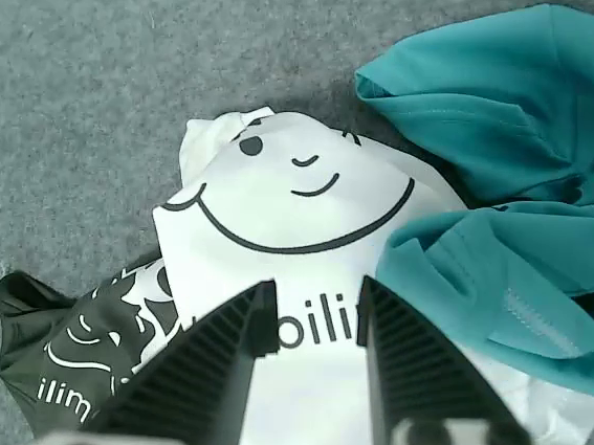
Query: Looking at this photo, what's the depth of pixel (467, 68)?
Result: The camera sees pixel (467, 68) at a depth of 0.252 metres.
Query: Estimate the extra distance from the camera to pixel (9, 91) compared with pixel (375, 103).
Result: From the viewpoint, pixel (9, 91) is farther than pixel (375, 103) by approximately 0.114 metres.
Query: Determine whether pixel (535, 130) is positioned at a distance of less than 0.4 metres from the camera.
Result: Yes.
Query: Between pixel (165, 284) and pixel (535, 130), how far is it?
Result: From pixel (535, 130) to pixel (165, 284) it is 0.209 metres.
Query: Depth reading at pixel (165, 284)?
Result: The picture puts pixel (165, 284) at a depth of 0.259 metres.
Query: depth check: pixel (309, 75) vs pixel (169, 240), which is farther
Result: Comparing how far pixel (309, 75) and pixel (169, 240) are from the camera, the farther is pixel (309, 75).
